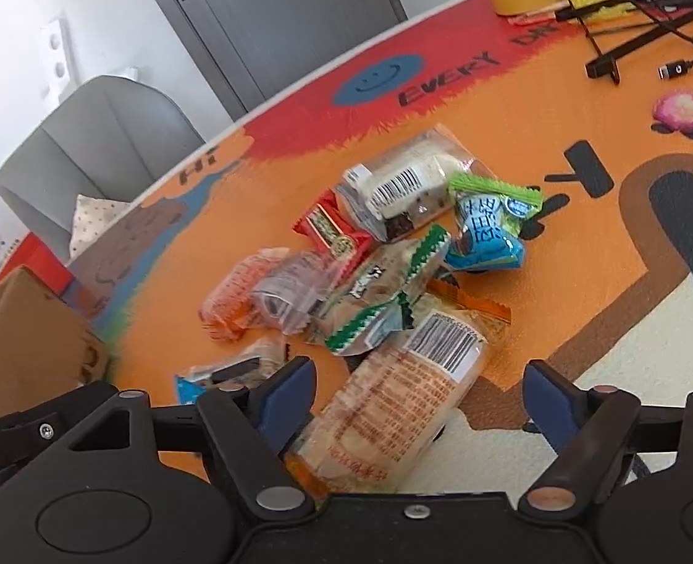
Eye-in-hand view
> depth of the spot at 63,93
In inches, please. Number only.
57.5
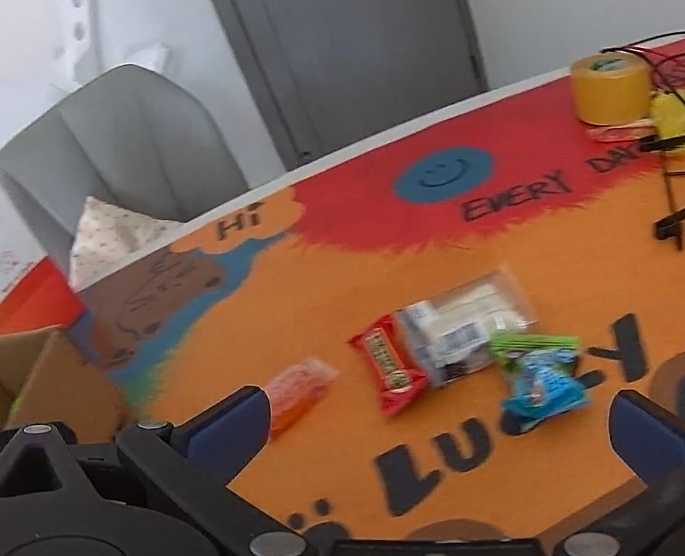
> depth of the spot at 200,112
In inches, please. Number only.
37.3
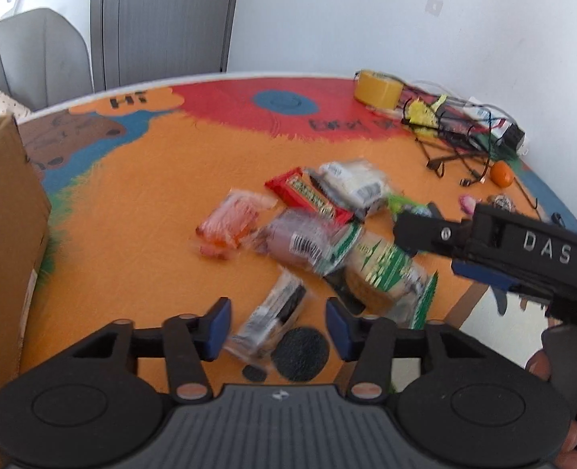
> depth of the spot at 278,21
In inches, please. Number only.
46.0
